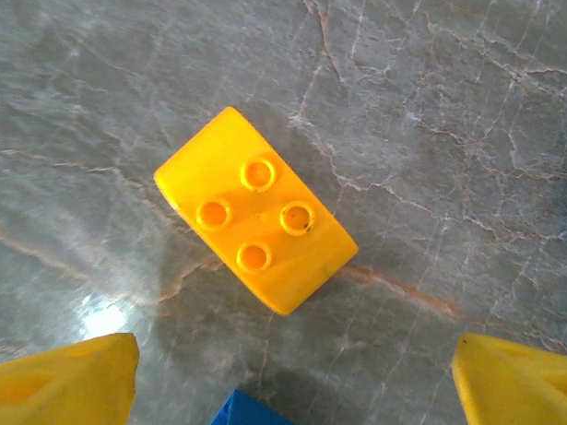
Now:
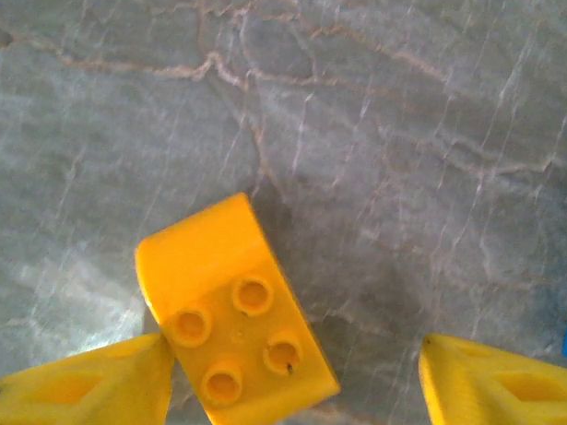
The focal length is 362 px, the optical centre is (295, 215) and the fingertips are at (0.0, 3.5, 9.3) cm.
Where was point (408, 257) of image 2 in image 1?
[446, 141]
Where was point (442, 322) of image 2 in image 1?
[471, 201]
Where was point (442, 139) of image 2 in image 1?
[483, 38]
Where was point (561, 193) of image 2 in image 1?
out of view
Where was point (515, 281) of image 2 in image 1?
[537, 171]
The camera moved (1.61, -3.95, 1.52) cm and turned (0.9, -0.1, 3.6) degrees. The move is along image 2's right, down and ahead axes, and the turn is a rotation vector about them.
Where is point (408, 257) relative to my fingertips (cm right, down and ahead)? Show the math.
In image 1: (446, 141)
Lens distortion: small
With the camera's turn undone = (446, 141) rotated by (-0.9, 0.1, -3.6) degrees = (441, 138)
Disparity in y = 138 - 257 = -119 px
Pixels from centre = 138 - 215 = -77 px
Depth = (focal length · move down - pixels from centre · move ahead) / disparity = (362 · (-3.95) - (-77) · 1.52) / (-119) = (-1429.9 - (-117.04)) / (-119) = -1312.86 / (-119) = 11.0 cm
Right of the camera = (x - centre x) · depth / focal length = (408 - 295) · 11.0 / 362 = 3.4 cm
Down from the camera = (y - centre y) · depth / focal length = (257 - 215) · 11.0 / 362 = 1.3 cm
Offset = (right, down, depth) - fingertips = (3.4, 1.3, 11.0) - (0.0, 3.5, 9.3) = (3.4, -2.2, 1.7) cm
Between the fingers? no
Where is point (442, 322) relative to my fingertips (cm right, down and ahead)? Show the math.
In image 1: (471, 201)
Lens distortion: small
With the camera's turn undone = (471, 201) rotated by (-0.9, 0.1, -3.6) degrees = (471, 196)
Disparity in y = 196 - 322 = -126 px
Pixels from centre = 196 - 215 = -19 px
Depth = (focal length · move down - pixels from centre · move ahead) / disparity = (362 · (-3.95) - (-19) · 1.52) / (-126) = (-1429.9 - (-28.88)) / (-126) = -1401.02 / (-126) = 11.1 cm
Right of the camera = (x - centre x) · depth / focal length = (442 - 295) · 11.1 / 362 = 4.5 cm
Down from the camera = (y - centre y) · depth / focal length = (322 - 215) · 11.1 / 362 = 3.3 cm
Offset = (right, down, depth) - fingertips = (4.5, 3.3, 11.1) - (0.0, 3.5, 9.3) = (4.5, -0.2, 1.8) cm
Between the fingers? no
